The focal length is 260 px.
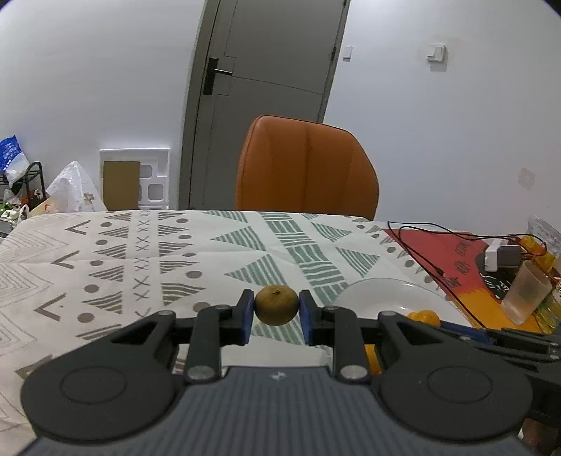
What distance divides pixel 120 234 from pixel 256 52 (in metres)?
1.42

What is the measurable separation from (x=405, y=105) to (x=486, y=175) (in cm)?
51.7

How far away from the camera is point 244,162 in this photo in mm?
592

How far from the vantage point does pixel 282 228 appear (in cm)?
43.1

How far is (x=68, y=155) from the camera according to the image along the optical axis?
116.2 cm

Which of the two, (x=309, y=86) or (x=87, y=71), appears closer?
(x=87, y=71)

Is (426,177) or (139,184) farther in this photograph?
(139,184)

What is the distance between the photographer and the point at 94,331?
185 mm

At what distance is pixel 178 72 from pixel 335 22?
3.442 ft

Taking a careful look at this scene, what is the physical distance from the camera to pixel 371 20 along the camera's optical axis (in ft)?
3.41

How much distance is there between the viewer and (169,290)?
0.25 metres

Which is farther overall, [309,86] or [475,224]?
[309,86]

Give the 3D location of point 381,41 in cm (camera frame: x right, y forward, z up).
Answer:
(54.7, 101.7, 101.8)

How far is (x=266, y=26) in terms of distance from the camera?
118.1 centimetres

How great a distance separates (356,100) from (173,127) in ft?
3.50

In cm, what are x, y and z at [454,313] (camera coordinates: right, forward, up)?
(22.3, 26.1, -10.0)

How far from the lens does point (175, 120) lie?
1.33m

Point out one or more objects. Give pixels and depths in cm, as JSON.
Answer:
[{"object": "brown-green fruit", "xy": [276, 304], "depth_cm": 13.0}, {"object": "patterned tablecloth", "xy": [140, 253], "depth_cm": 30.2}]
